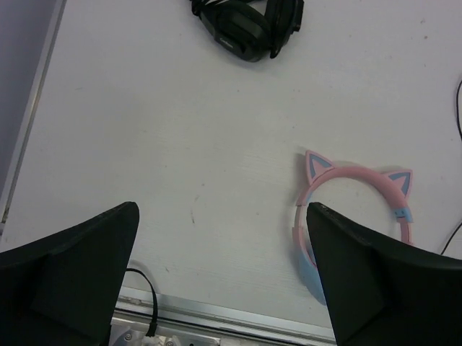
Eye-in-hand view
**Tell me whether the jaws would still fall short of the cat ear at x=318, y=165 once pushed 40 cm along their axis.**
no

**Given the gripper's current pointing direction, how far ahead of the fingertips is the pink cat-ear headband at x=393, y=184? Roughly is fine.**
18 cm

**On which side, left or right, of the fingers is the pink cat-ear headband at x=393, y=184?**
right

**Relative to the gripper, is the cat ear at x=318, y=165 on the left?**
no

